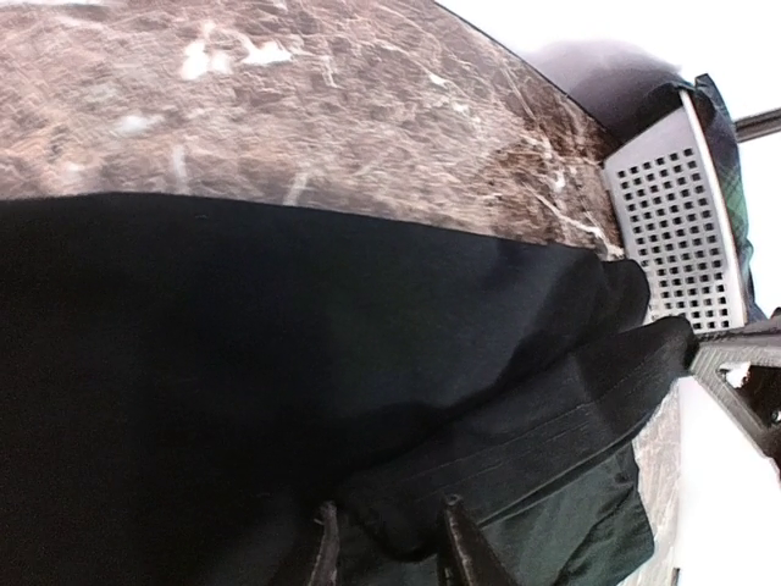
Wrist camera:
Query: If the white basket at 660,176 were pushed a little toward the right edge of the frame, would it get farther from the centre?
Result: yes
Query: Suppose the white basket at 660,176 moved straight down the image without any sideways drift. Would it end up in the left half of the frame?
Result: no
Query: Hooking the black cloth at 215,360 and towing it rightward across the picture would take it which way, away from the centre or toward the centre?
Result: toward the centre
